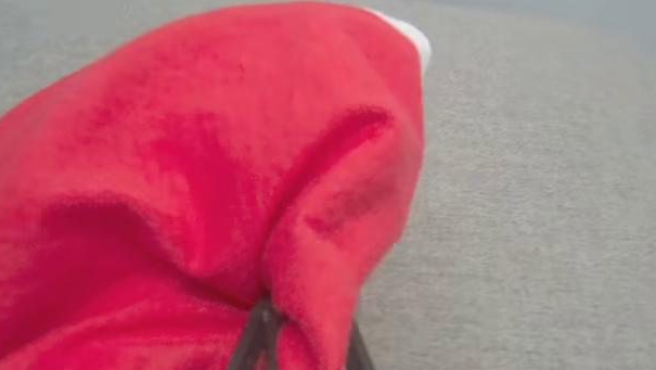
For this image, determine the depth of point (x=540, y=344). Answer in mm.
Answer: 169 millimeters
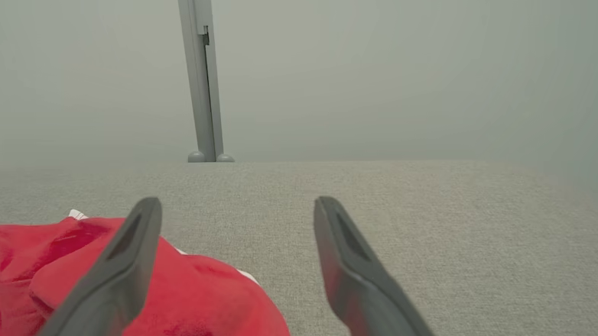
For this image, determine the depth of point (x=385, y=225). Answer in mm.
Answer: 367 millimeters
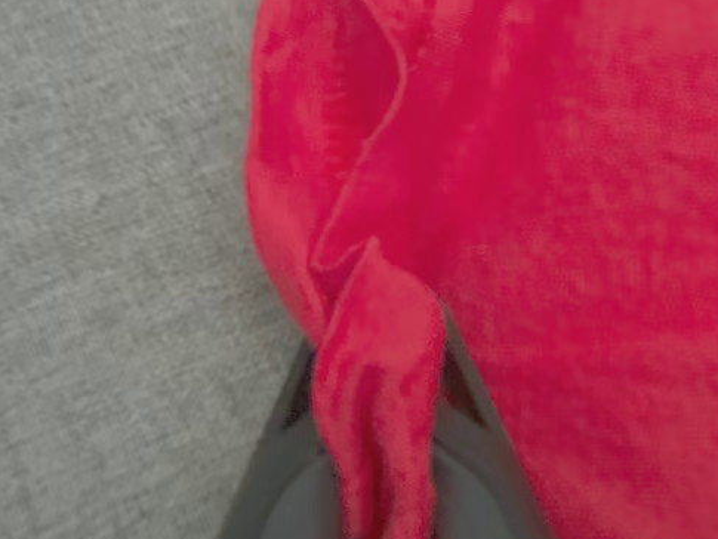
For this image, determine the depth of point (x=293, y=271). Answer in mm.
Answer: 90 millimeters
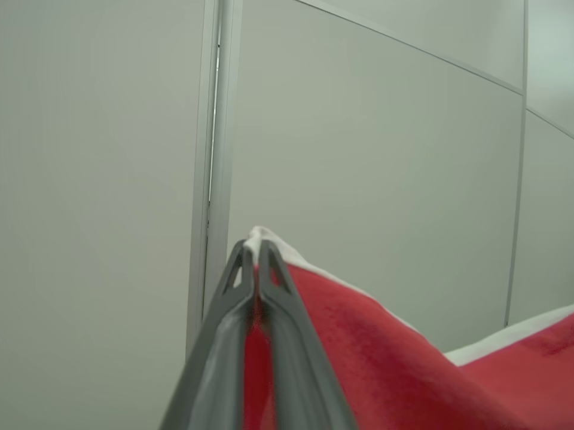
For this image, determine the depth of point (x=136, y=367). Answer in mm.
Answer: 480 millimeters
